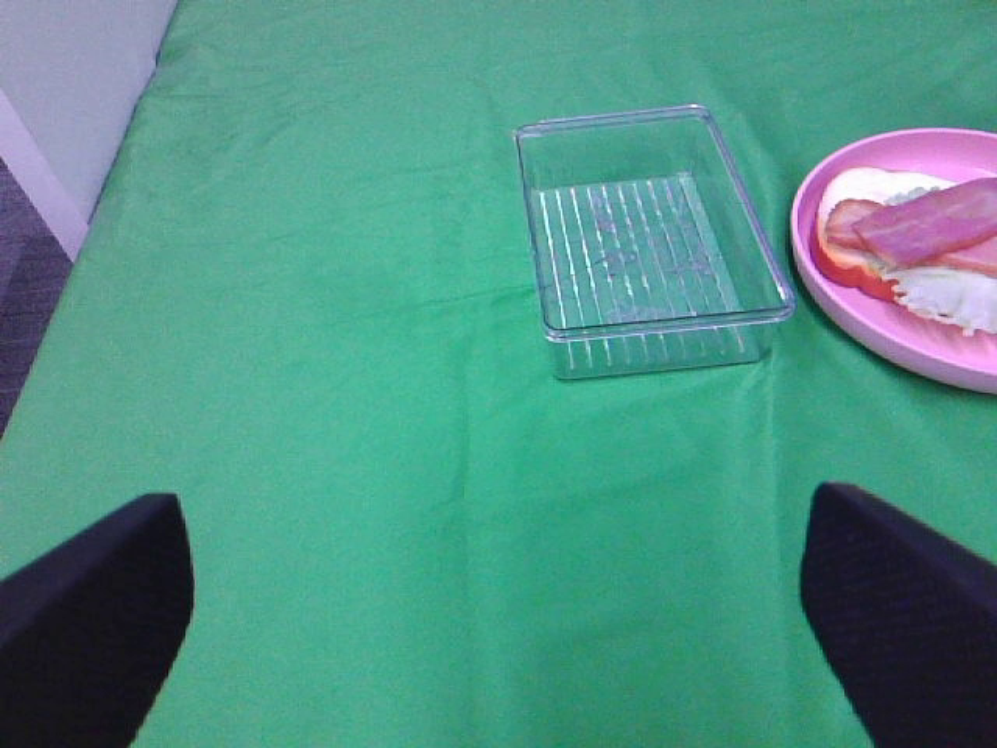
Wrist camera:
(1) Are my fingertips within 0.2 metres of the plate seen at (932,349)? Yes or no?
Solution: No
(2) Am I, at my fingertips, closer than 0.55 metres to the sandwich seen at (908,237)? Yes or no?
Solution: Yes
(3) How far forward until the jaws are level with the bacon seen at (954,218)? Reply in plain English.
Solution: 0.330 metres from the fingertips.
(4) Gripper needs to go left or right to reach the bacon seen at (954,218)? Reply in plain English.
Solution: Right!
